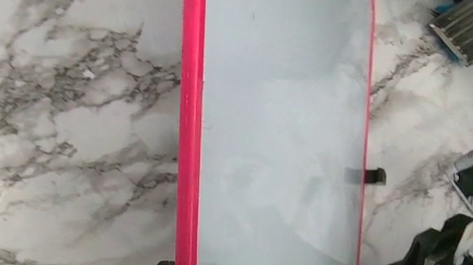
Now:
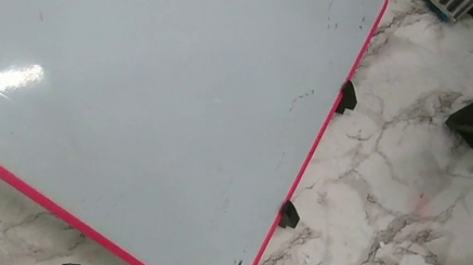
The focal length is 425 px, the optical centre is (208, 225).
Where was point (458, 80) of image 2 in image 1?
[461, 137]
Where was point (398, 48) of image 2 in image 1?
[399, 105]
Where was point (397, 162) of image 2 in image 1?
[385, 251]
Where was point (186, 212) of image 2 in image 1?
out of view
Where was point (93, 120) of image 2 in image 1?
out of view
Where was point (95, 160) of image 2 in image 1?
out of view
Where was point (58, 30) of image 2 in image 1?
out of view
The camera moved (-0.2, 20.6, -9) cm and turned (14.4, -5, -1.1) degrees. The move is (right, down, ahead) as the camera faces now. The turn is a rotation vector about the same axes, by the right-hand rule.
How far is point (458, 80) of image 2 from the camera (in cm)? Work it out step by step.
In image 1: (461, 137)
Lens distortion: small
Without the rotation = (461, 137) rotated by (-14.4, 5, 1.1) degrees = (509, 249)
Parallax in y = 249 - 80 = 169 px
Pixels from centre = 249 - 225 = 24 px
Depth = (focal length × move down - pixels from centre × move ahead) / parallax = (425 × 20.6 - 24 × (-9)) / 169 = (8755 - (-216)) / 169 = 8971 / 169 = 53.1 cm
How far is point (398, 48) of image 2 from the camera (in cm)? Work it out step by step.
In image 1: (399, 105)
Lens distortion: small
Without the rotation = (399, 105) rotated by (-14.4, 5, 1.1) degrees = (439, 216)
Parallax in y = 216 - 48 = 168 px
Pixels from centre = 216 - 225 = -9 px
Depth = (focal length × move down - pixels from centre × move ahead) / parallax = (425 × 20.6 - (-9) × (-9)) / 168 = (8755 - 81) / 168 = 8674 / 168 = 51.6 cm
